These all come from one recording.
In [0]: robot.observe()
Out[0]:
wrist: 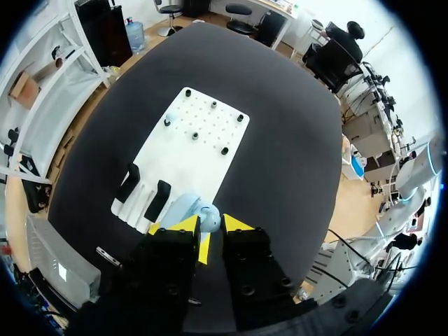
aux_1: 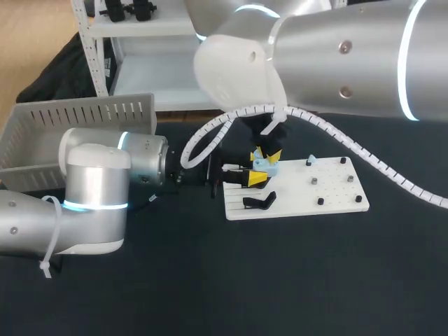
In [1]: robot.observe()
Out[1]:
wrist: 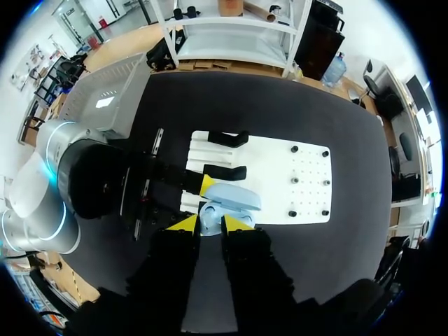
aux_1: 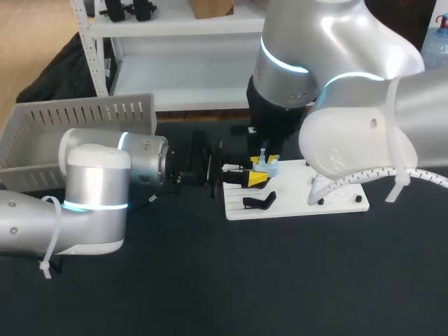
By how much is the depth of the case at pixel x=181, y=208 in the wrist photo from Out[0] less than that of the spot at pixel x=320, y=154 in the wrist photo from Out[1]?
14.5 cm

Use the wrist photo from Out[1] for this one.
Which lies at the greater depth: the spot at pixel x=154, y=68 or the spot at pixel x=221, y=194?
the spot at pixel x=154, y=68

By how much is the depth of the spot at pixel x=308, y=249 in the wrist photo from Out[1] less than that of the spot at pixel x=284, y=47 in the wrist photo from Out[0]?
153.0 cm

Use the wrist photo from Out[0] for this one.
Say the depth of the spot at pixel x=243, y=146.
28.6 cm

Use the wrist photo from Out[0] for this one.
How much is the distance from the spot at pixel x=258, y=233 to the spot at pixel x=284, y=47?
285.5 cm

